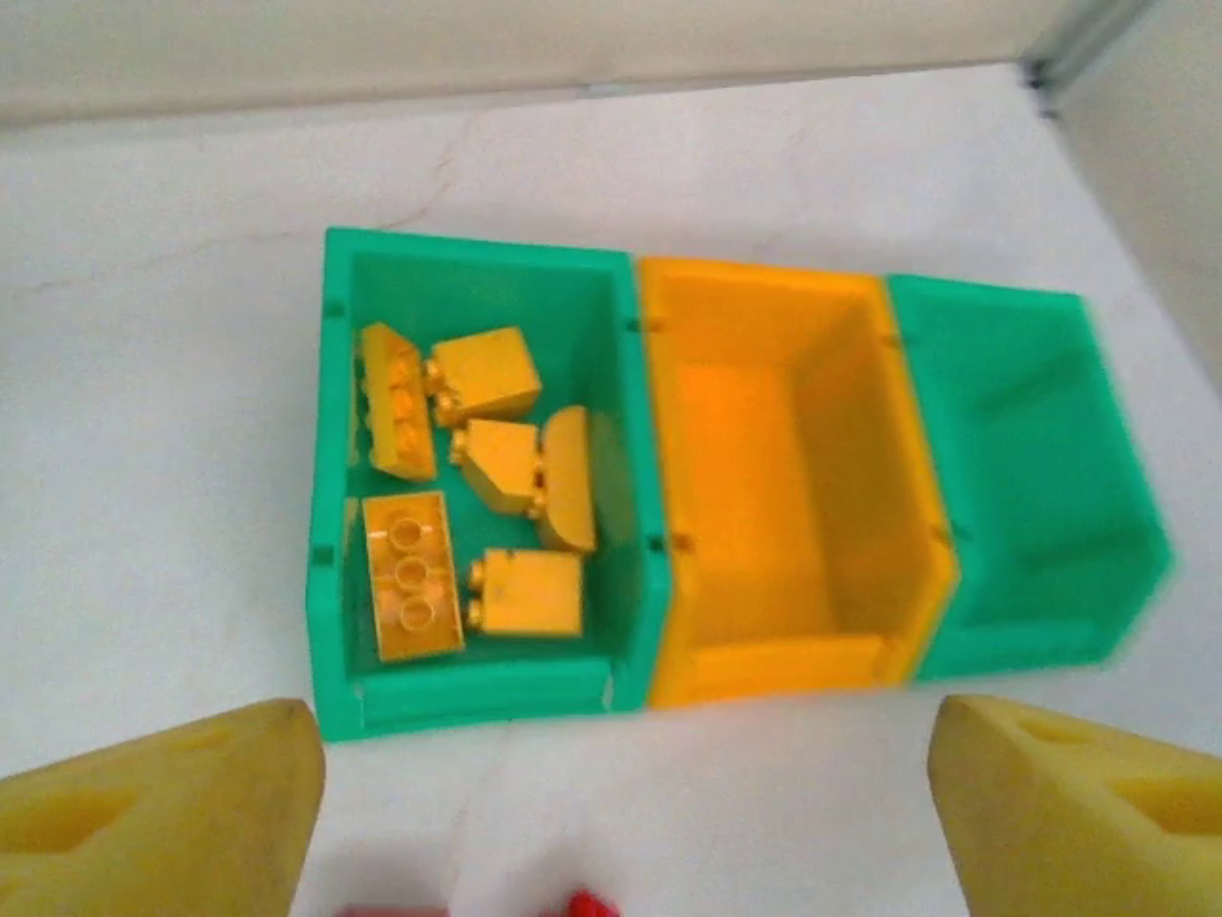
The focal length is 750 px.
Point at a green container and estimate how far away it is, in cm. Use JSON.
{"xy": [434, 287], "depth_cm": 29.9}
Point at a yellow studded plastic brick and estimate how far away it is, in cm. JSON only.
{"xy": [527, 591], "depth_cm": 29.4}
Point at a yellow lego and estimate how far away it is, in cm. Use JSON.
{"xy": [417, 621], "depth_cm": 29.0}
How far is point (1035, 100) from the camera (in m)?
0.592
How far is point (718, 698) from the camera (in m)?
0.303
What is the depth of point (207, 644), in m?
0.287
